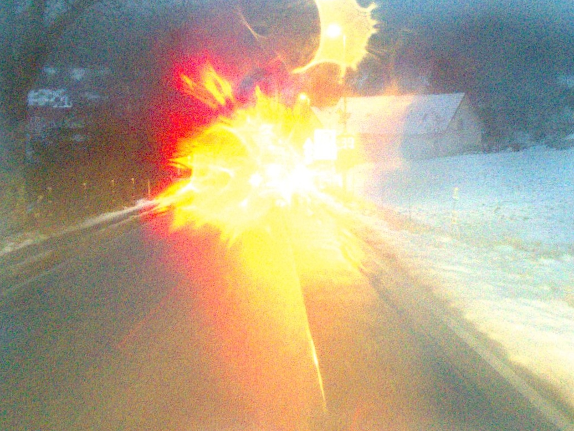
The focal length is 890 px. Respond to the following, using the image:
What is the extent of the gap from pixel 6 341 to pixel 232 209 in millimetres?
22071

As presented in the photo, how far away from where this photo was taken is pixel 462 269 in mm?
12192

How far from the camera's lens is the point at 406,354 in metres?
6.85

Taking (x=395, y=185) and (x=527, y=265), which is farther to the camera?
(x=395, y=185)

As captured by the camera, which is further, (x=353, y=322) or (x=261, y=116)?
(x=261, y=116)

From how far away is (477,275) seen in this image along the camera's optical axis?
36.6ft

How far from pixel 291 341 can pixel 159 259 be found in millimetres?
7063

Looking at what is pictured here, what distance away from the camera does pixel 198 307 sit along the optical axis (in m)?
8.96

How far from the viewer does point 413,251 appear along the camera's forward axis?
14531 millimetres

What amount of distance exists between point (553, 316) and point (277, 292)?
311 cm

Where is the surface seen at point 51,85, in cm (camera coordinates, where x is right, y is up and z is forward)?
(-637, 335, 2416)

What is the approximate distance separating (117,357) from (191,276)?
4.54 m

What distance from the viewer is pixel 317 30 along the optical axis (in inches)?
1948

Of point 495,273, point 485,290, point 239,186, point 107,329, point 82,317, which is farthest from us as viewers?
point 239,186

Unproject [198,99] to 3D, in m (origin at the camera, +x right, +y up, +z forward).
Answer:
(-6.95, 8.73, 70.15)

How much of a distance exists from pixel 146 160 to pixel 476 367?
148 feet

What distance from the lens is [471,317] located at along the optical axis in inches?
333

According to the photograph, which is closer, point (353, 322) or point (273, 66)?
point (353, 322)

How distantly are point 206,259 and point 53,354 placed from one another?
6.71m

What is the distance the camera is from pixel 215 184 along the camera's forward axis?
29.6 m

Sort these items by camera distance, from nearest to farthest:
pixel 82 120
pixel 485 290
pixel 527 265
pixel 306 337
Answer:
pixel 306 337 → pixel 485 290 → pixel 527 265 → pixel 82 120

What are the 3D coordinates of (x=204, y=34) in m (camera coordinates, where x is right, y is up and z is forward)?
(-2.76, 5.76, 29.77)

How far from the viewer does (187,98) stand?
2732 inches
